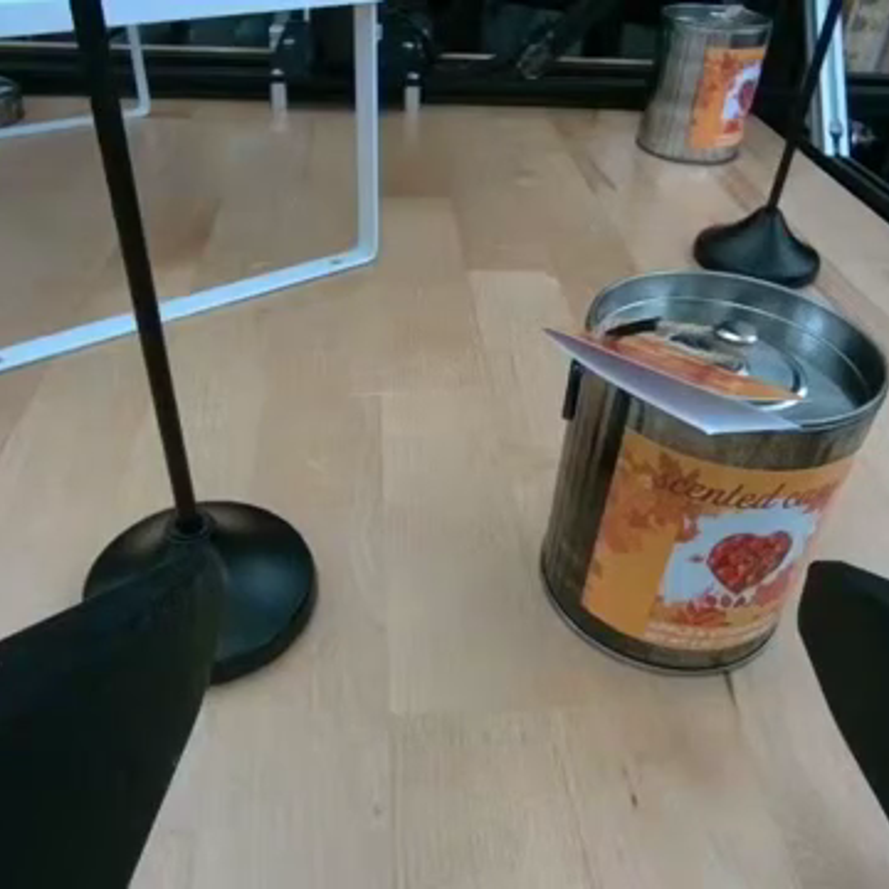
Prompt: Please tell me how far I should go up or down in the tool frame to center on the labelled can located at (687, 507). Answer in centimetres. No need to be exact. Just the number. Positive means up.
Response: -2

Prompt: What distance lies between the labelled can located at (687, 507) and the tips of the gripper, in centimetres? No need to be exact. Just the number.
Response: 10

